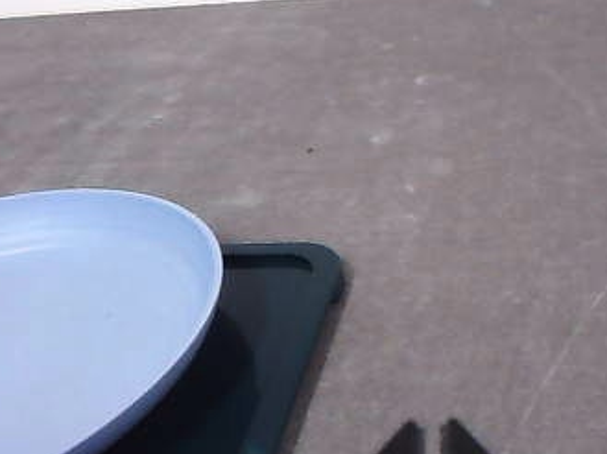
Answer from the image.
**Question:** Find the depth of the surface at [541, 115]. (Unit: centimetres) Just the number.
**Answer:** 47.1

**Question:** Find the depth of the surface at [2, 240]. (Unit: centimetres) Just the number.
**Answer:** 41.0

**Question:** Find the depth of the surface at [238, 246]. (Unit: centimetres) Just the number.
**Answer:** 39.0

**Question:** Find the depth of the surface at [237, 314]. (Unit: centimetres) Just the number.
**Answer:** 35.1

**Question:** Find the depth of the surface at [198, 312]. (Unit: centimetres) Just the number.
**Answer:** 33.1

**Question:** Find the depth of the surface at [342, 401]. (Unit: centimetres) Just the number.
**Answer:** 30.2

